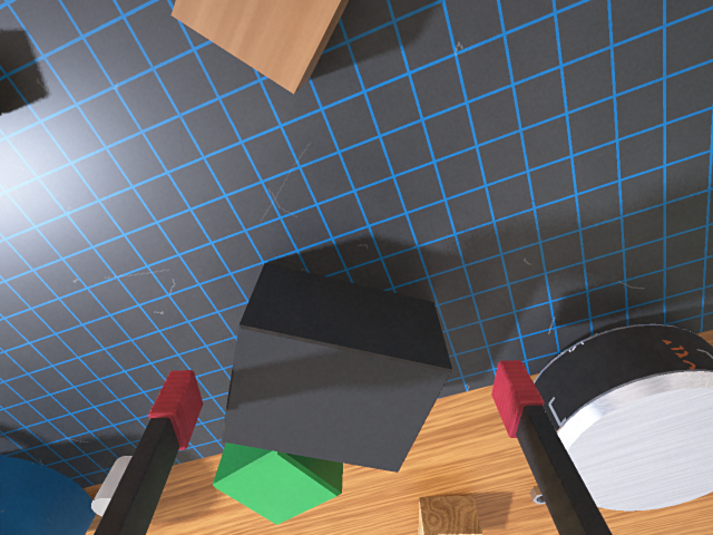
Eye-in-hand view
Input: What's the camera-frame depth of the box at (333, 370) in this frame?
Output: 132 mm.
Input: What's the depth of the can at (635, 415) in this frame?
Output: 150 mm.
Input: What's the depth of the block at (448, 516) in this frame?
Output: 229 mm.
